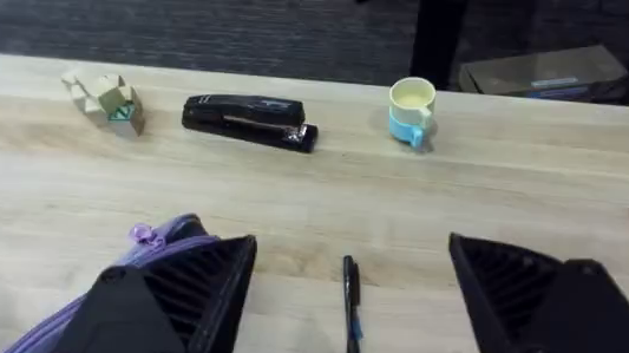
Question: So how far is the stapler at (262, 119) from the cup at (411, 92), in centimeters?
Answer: approximately 19 cm

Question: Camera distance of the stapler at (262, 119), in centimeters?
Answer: approximately 54 cm

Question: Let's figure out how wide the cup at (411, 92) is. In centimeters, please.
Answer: approximately 5 cm

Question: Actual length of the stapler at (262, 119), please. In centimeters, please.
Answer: approximately 18 cm

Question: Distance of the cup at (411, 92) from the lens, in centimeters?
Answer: approximately 54 cm

